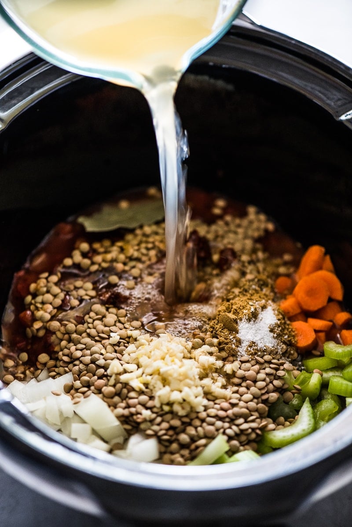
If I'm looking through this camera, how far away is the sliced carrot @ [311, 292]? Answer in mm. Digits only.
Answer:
443
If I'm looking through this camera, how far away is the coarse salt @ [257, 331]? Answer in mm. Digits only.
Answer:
415
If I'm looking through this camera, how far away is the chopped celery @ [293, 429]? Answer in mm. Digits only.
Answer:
383
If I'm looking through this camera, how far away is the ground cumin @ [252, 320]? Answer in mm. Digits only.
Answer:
418
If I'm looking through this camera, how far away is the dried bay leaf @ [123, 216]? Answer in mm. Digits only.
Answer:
492
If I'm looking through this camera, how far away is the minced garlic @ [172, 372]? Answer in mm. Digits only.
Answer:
381
